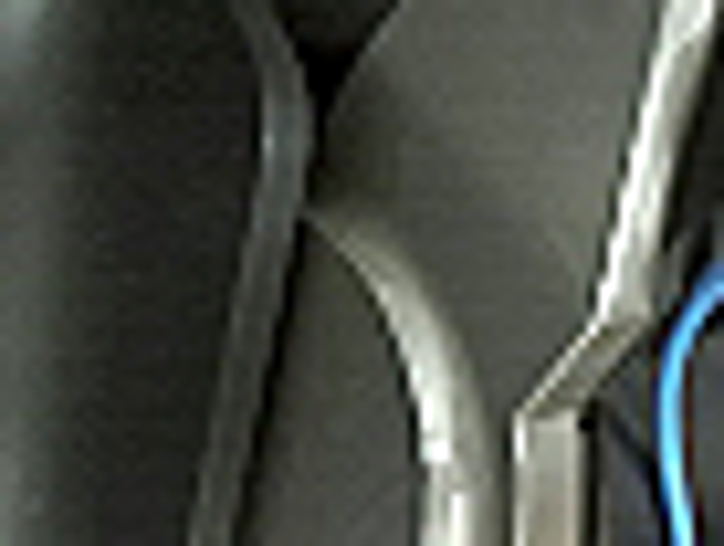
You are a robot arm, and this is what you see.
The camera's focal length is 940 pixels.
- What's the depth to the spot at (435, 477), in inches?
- 6.4 in
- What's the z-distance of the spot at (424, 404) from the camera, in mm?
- 164 mm
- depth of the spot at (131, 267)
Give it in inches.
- 7.3 in
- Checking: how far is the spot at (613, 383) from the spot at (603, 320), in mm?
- 25 mm
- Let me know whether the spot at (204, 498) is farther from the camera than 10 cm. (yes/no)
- yes
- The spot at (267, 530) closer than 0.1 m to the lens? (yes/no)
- no
